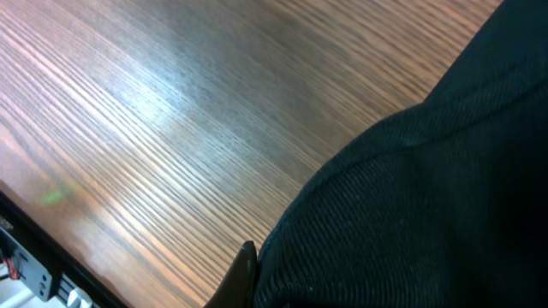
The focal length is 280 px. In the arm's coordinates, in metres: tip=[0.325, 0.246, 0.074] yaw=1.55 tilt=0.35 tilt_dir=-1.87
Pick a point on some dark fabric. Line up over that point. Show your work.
Dark fabric: pixel (459, 152)
Spot straight below the gripper: (318, 167)
Error right in the image ≈ 0.070 m
Error up in the image ≈ 0.021 m
Image right, in the arm's axes = (cos(yaw), sin(yaw)) = (cos(1.55), sin(1.55)) = (0.021, 1.000)
Image up, in the arm's axes = (-sin(yaw), cos(yaw)) = (-1.000, 0.021)
Move = error right × image right + error up × image up = 0.070 × (0.021, 1.000) + 0.021 × (-1.000, 0.021) = (-0.020, 0.070) m
Goal = tip + move = (0.325, 0.246) + (-0.020, 0.070) = (0.305, 0.316) m
Length of the move = √((-0.020)² + 0.070²) = 0.073 m
Lined up before moving (within 0.02 m)? 0.073 ≥ 0.02, so no
